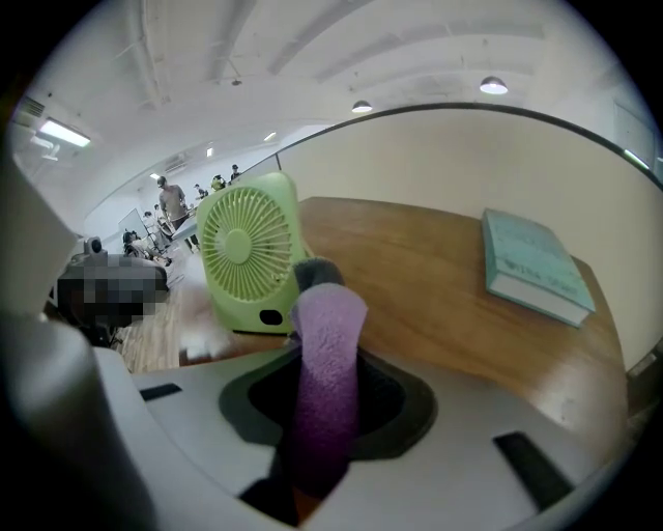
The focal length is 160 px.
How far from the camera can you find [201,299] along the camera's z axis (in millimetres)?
238

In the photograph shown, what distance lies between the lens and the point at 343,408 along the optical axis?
6.7 centimetres

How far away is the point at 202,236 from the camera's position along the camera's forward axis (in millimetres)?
151

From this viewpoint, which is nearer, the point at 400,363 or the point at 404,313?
the point at 400,363

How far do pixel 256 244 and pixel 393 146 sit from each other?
0.449 meters

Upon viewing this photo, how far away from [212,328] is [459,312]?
317 mm

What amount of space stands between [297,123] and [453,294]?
195.90 inches

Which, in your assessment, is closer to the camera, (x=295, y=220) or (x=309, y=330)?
(x=309, y=330)

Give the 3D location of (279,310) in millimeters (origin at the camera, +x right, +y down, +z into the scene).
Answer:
(-56, 47, 151)

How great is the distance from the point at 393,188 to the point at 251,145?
16.284 ft

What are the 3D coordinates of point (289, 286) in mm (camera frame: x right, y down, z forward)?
(-43, 21, 144)

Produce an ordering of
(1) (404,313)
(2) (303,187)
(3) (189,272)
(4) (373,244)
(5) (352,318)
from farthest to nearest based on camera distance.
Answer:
(2) (303,187)
(3) (189,272)
(4) (373,244)
(1) (404,313)
(5) (352,318)

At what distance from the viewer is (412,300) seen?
171 millimetres

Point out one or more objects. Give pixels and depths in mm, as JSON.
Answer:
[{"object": "cloth", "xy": [326, 343], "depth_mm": 81}]

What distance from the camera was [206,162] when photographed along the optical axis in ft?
9.675

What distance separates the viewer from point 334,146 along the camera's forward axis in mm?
492

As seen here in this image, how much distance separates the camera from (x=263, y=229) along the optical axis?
0.136 meters

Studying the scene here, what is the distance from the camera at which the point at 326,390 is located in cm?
7.0
